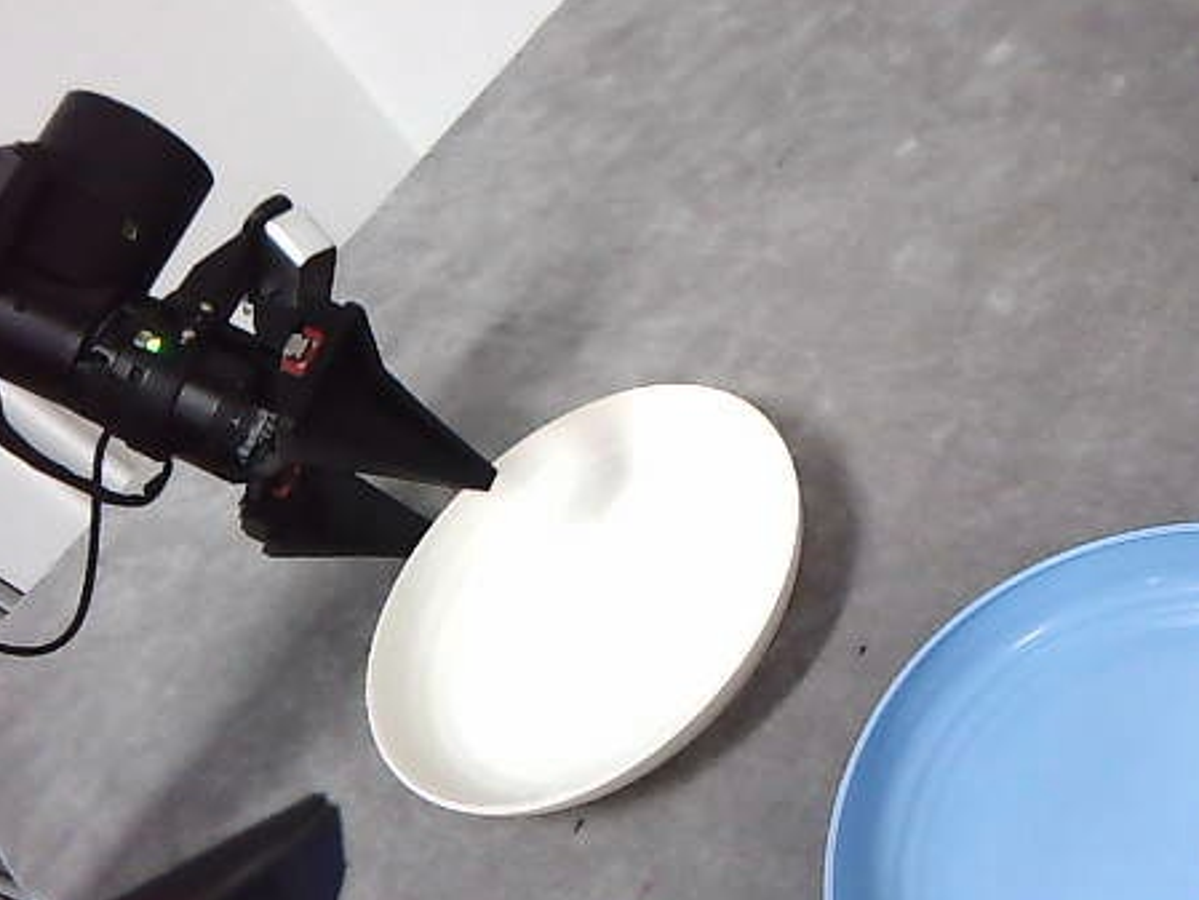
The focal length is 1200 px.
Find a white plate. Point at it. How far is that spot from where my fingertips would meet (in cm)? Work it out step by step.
Where the fingertips would meet: at (792, 830), depth ~ 12.3 cm
White plate: at (580, 610), depth ~ 49.7 cm
Forward = object depth - fingertip depth = 49.7 - 12.3 = 37.4 cm
Right of the fingertips ~ -8.4 cm
Down from the fingertips ~ -0.1 cm
Straight-line distance = sqrt(forward**2 + right**2 + down**2) = sqrt(37.4**2 + (-8.4)**2 + (-0.1)**2) = 38.3 cm
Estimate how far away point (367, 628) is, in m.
0.561
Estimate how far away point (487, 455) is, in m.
0.599
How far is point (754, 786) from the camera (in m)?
0.410
